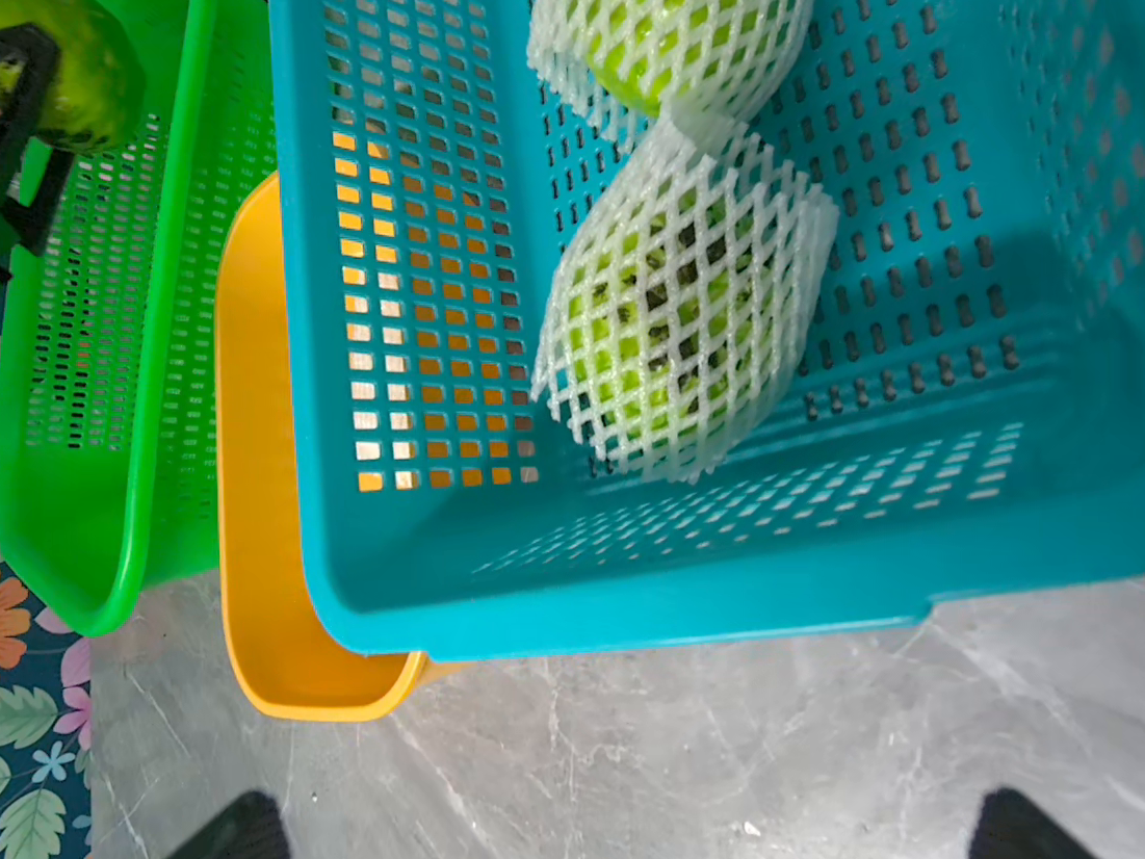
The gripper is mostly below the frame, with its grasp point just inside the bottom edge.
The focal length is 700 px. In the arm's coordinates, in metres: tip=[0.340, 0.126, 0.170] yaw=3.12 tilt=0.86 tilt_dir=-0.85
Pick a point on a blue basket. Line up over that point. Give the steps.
Blue basket: pixel (1010, 245)
Where the gripper would land: (927, 660)
Error right in the image ~ 0.030 m
Error up in the image ~ 0.117 m
Image right, in the arm's axes = (cos(yaw), sin(yaw)) = (cos(3.12), sin(3.12)) = (-1.000, 0.022)
Image up, in the arm's axes = (-sin(yaw), cos(yaw)) = (-0.022, -1.000)
Move = error right * image right + error up * image up = 0.030 * (-1.000, 0.022) + 0.117 * (-0.022, -1.000) = (-0.033, -0.116) m
Target = tip + move = (0.340, 0.126) + (-0.033, -0.116) = (0.307, 0.010) m
Length of the move = sqrt((-0.033)**2 + (-0.116)**2) = 0.121 m
Lined up to begin with (within 0.02 m)? 0.121 >= 0.02, so no
